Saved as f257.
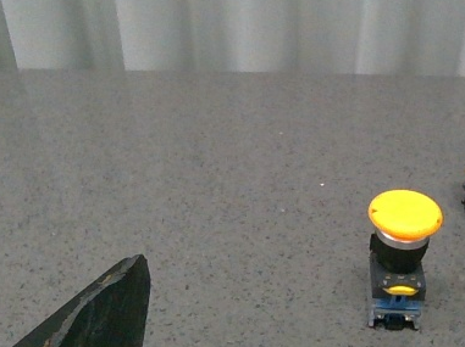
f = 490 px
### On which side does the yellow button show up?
right

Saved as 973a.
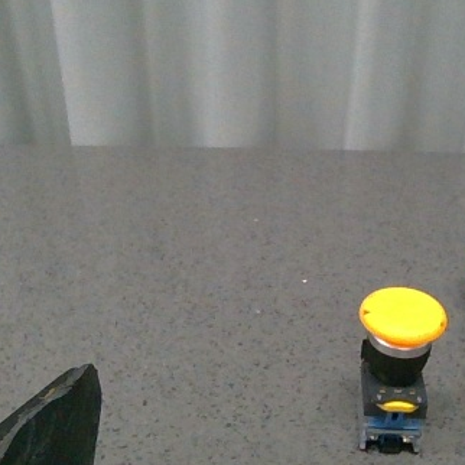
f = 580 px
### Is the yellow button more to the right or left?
right

